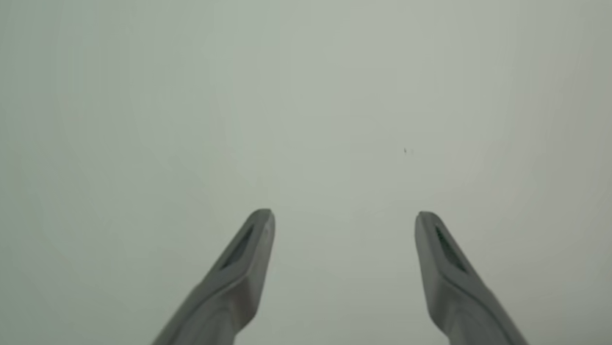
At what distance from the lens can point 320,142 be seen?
0.626 metres

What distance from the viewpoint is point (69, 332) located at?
77.5 cm

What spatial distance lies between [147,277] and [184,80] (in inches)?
15.12

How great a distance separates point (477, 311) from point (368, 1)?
60.0 centimetres

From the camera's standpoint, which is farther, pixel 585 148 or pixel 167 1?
pixel 167 1

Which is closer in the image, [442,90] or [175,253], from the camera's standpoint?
[442,90]

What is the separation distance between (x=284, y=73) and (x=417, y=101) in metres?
0.228

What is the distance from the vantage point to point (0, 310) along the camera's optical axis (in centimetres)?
80.4

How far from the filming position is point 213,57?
64.4cm

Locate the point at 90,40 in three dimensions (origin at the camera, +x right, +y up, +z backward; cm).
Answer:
(-37.9, 23.0, -68.3)

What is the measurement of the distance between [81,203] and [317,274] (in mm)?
476

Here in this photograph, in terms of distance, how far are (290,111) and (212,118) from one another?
5.50 inches

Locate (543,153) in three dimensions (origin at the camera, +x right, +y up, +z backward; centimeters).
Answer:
(38.9, 3.3, -55.0)

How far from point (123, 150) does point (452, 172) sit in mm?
594

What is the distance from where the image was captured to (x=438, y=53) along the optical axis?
22.42 inches

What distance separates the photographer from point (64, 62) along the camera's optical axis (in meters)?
0.698

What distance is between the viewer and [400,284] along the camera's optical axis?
62.5 centimetres

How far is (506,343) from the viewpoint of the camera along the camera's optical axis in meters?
0.060

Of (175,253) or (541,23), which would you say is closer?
(541,23)

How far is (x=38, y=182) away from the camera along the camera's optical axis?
0.744 meters

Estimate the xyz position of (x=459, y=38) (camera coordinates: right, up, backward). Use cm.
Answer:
(24.3, 21.4, -56.0)
